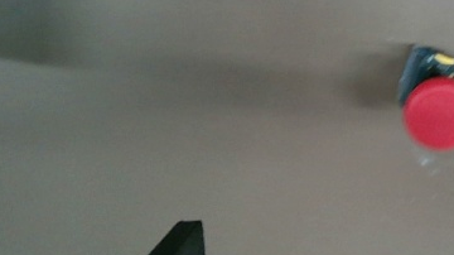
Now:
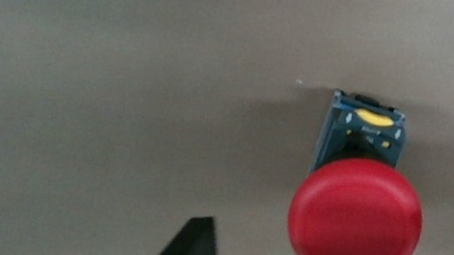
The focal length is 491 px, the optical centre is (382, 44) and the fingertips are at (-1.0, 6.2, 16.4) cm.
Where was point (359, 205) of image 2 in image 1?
[444, 104]
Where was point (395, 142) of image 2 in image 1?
out of view
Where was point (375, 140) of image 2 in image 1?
[445, 72]
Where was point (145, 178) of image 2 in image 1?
[292, 105]
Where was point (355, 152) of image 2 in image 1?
[437, 76]
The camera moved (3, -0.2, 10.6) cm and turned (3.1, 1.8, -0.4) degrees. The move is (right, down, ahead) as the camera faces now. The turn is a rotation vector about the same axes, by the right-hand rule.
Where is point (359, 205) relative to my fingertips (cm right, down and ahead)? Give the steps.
Same point in image 1: (444, 104)
Lens distortion: small
Without the rotation = (444, 104) rotated by (-3.1, -1.8, 0.4) degrees = (428, 131)
Shift in y = 131 − 205 = -74 px
Pixels from centre = 131 − 44 = 87 px
Depth = (focal length × move down − pixels from centre × move ahead) / shift = (491 × (-0.2) − 87 × 10.6) / (-74) = (-98.2 − 922.2) / (-74) = -1020.4 / (-74) = 13.8 cm
Right of the camera = (x − centre x) × depth / focal length = (359 − 382) × 13.8 / 491 = -0.6 cm
Down from the camera = (y − centre y) × depth / focal length = (205 − 44) × 13.8 / 491 = 4.5 cm
From the fingertips = (right, down, depth) − fingertips = (-0.6, 4.5, 13.8) − (-1.0, 6.2, 16.4) = (0.4, -1.7, -2.6) cm
Between the fingers? no
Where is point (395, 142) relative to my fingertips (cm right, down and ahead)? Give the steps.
Same point in image 1: out of view, so can't triangulate
Depth by eye ≈ 17.4 cm
Right of the camera = (x − centre x) × depth / focal length = (395 − 382) × 17.4 / 491 = 0.5 cm
Down from the camera = (y − centre y) × depth / focal length = (142 − 44) × 17.4 / 491 = 3.5 cm
From the fingertips = (right, down, depth) − fingertips = (0.5, 3.5, 17.4) − (-1.0, 6.2, 16.4) = (1.5, -2.7, 1.0) cm
Between the fingers? no
